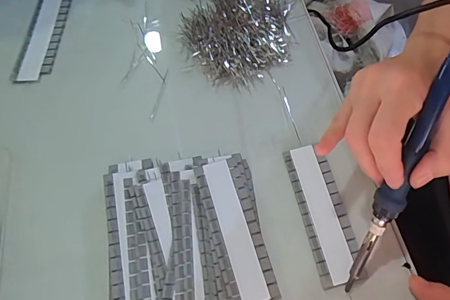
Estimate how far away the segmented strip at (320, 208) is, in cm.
35.3
